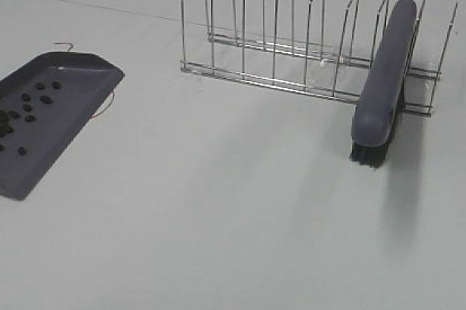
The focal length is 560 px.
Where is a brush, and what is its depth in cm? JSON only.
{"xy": [386, 73], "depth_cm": 47.4}
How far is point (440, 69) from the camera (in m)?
0.694
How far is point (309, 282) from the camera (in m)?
0.458
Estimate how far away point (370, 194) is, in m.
0.537
